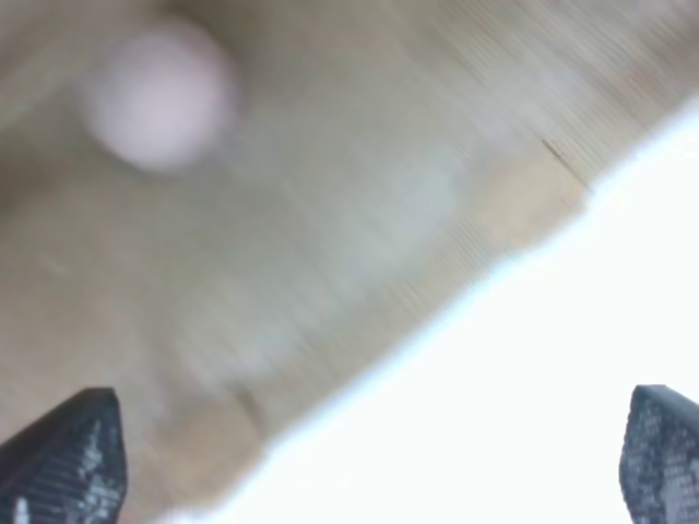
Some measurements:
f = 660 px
Looking at this photo, what's the depth of the bag seen at [327, 251], in mm? Number only.
320
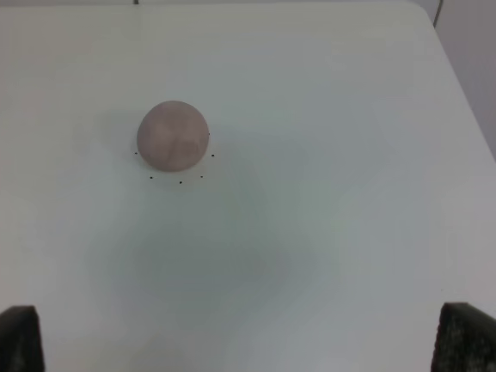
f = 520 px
Looking at this photo, what's the depth of the peach seen at [174, 134], in mm? Number only.
452
